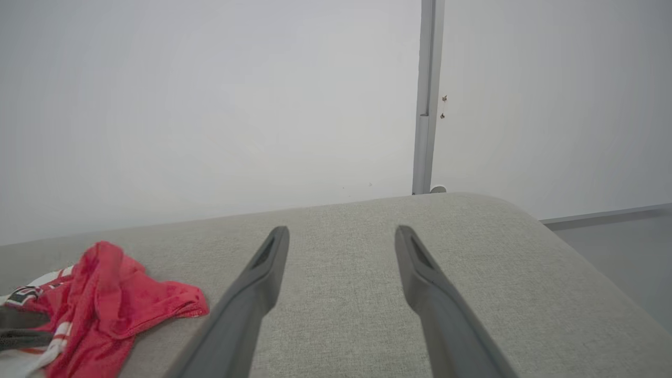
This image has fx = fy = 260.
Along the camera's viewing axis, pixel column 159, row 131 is 52.1 cm out.
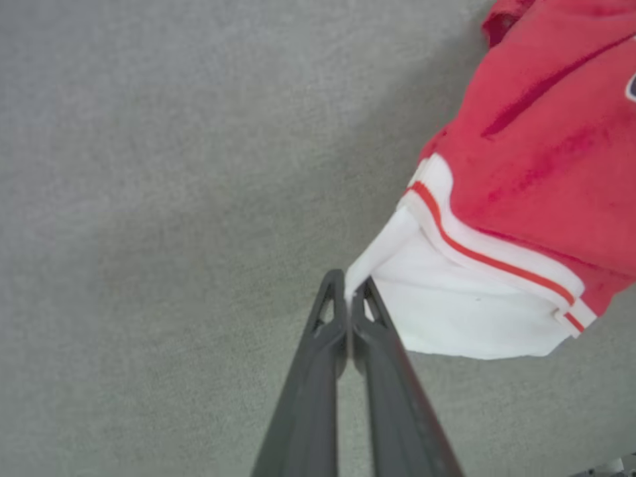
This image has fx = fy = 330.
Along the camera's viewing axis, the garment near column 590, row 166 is 12.6 cm out.
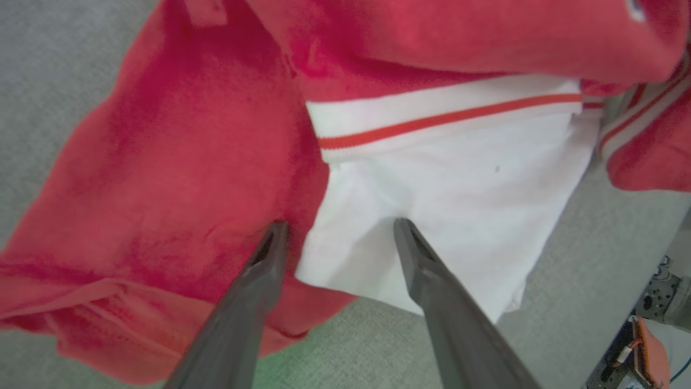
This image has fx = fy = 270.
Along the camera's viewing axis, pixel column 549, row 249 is 13.9 cm out.
